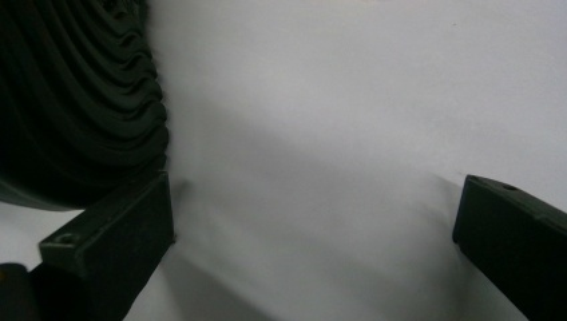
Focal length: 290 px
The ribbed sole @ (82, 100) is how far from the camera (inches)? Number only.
2.8
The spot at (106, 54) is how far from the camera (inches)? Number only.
3.6
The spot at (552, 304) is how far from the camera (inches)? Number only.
2.4
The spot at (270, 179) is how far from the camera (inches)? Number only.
4.4
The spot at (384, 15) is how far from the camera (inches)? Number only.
5.9
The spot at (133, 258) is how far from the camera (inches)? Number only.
2.6
